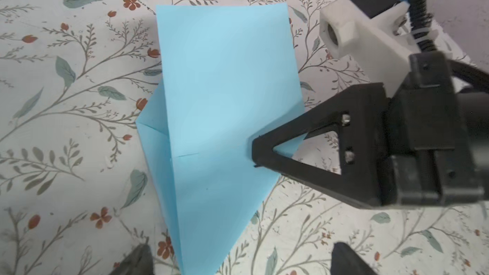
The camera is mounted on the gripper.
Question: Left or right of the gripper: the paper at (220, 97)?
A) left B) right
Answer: A)

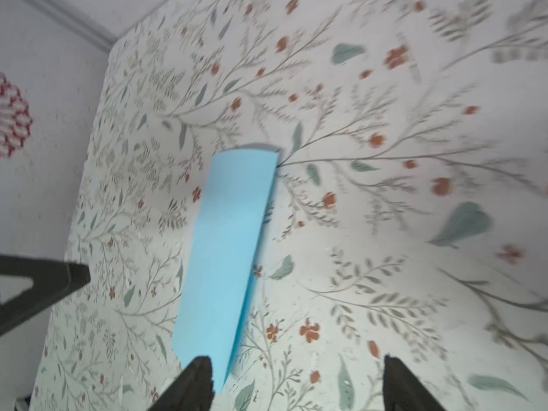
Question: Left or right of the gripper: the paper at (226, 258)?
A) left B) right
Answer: A)

